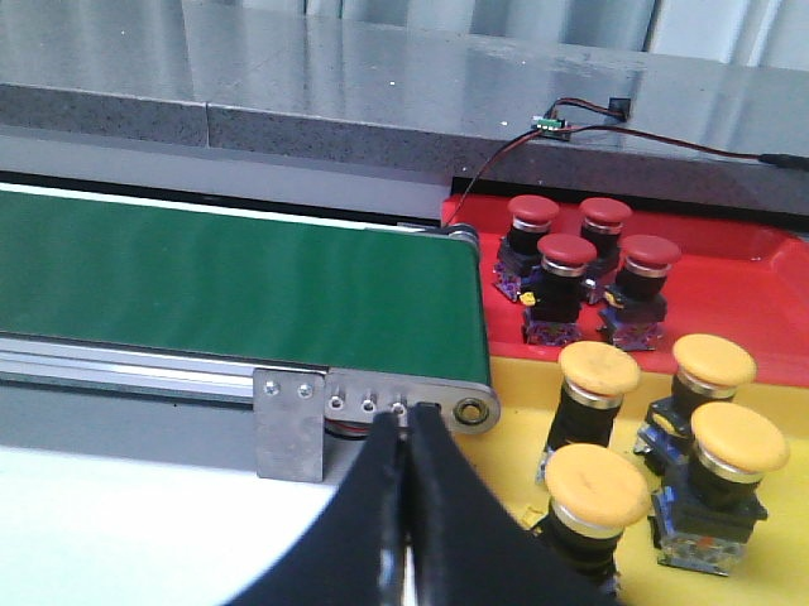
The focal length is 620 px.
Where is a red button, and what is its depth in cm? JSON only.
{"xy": [571, 251], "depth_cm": 39.7}
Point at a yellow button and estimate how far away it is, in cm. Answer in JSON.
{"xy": [742, 438], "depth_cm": 26.4}
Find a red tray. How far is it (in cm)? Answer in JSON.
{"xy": [737, 287], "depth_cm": 54.2}
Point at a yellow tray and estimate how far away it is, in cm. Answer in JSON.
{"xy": [771, 577], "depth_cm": 29.5}
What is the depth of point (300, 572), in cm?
6.7
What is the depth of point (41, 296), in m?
0.315
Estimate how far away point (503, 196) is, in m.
0.582
